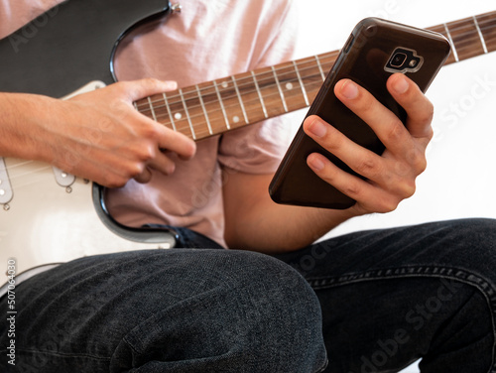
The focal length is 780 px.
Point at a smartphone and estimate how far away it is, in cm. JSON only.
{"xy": [370, 73], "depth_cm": 50.8}
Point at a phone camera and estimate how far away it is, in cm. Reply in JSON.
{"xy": [404, 61], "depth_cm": 50.8}
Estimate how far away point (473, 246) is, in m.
0.570
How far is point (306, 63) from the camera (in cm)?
67.5
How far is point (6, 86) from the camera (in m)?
0.637
